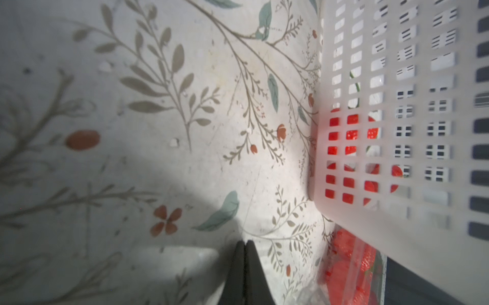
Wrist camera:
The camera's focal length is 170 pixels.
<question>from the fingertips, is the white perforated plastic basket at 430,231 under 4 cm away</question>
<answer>No</answer>
